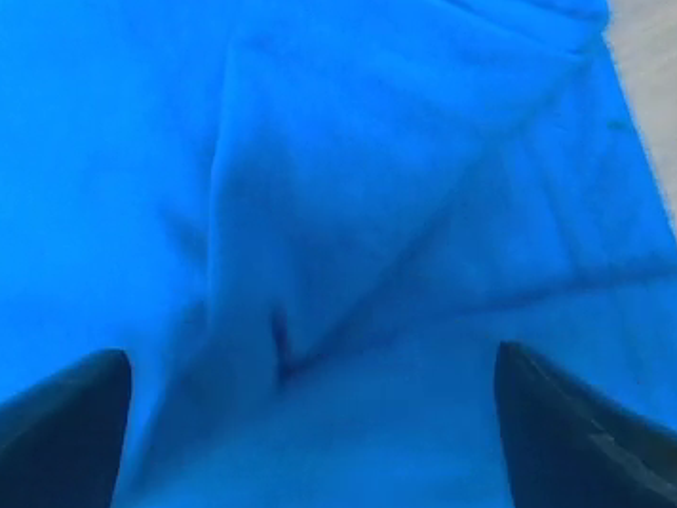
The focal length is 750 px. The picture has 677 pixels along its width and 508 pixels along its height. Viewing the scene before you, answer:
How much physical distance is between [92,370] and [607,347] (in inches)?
4.19

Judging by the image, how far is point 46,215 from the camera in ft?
0.55

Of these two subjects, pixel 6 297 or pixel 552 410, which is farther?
pixel 6 297

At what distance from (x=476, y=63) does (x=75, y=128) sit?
8.6cm

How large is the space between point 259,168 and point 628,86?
78 mm

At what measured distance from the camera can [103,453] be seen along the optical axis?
130mm

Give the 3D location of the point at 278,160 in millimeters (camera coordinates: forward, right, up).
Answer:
(160, -13, 20)

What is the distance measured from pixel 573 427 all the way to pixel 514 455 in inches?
1.47

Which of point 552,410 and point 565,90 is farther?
point 565,90

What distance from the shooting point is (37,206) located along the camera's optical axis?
0.17 metres

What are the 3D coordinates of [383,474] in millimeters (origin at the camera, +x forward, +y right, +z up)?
(167, 10, -49)

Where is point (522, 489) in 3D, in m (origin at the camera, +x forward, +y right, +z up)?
(0.128, 0.031, -0.040)

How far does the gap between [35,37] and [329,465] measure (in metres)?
0.11

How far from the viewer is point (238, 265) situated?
15.9cm

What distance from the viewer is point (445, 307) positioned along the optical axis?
16.3 cm

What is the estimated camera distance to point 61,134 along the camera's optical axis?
0.16m

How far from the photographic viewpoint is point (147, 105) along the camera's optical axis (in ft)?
0.53

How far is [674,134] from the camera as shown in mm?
154

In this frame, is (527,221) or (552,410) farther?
(527,221)

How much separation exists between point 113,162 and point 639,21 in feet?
0.37

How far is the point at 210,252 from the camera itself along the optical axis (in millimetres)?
162
